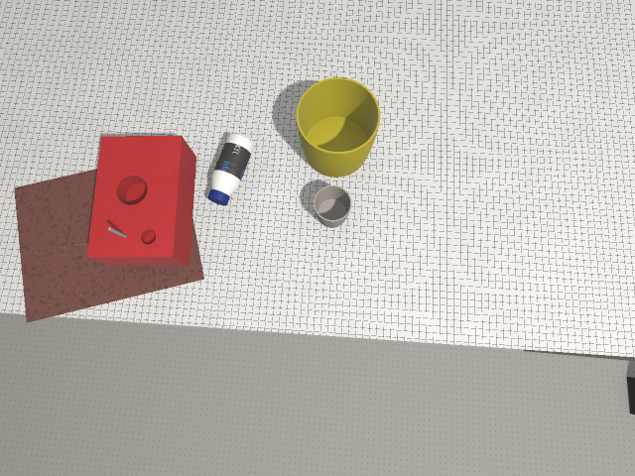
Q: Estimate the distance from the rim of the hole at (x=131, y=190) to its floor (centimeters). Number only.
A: 2.8
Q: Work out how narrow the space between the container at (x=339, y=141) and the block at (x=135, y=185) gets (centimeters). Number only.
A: 16.3
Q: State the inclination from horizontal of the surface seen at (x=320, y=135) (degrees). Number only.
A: 0
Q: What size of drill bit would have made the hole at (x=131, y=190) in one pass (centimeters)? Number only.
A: 4.2
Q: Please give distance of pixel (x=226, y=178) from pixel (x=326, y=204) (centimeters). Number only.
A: 15.2
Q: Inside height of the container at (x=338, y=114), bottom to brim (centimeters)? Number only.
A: 9.4
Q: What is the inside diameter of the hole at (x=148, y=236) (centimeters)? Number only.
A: 2.0
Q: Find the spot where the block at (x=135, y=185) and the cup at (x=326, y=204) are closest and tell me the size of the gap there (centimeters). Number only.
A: 18.4
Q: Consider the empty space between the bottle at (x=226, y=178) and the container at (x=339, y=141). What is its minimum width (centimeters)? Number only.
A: 7.1
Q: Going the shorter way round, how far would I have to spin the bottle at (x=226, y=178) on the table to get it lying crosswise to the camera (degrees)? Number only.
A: 72
